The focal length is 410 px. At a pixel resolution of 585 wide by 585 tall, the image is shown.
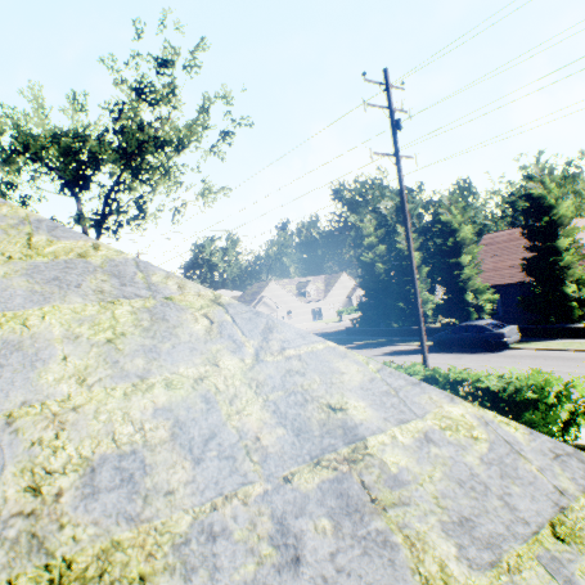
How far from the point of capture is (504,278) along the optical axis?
3125 cm

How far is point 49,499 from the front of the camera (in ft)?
2.42

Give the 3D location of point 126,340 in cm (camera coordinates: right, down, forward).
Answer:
(-46, 13, 113)

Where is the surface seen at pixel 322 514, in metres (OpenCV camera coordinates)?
(0.06, 0.46, 0.85)

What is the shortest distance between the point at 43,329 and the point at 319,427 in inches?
30.5

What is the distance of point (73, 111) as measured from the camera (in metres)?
26.4

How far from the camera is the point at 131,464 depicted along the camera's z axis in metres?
0.83

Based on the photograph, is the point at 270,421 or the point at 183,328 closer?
the point at 270,421

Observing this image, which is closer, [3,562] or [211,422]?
[3,562]

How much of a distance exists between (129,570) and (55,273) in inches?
37.0

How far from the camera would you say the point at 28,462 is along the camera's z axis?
2.57 ft

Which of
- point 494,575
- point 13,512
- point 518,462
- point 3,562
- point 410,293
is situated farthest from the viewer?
point 410,293

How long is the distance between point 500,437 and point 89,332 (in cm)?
119

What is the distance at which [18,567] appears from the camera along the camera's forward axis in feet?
2.11

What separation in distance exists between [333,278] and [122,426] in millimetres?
74395

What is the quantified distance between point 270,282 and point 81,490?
64.6 meters

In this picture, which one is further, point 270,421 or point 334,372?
point 334,372

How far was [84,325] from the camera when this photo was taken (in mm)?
1128

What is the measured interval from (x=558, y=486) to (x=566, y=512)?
0.08 m

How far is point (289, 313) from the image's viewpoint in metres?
70.4

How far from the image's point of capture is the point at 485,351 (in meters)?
23.8

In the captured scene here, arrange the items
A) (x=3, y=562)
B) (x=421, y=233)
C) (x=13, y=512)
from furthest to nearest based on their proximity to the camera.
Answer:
(x=421, y=233), (x=13, y=512), (x=3, y=562)

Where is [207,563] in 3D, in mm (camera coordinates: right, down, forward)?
(-151, 481, 720)
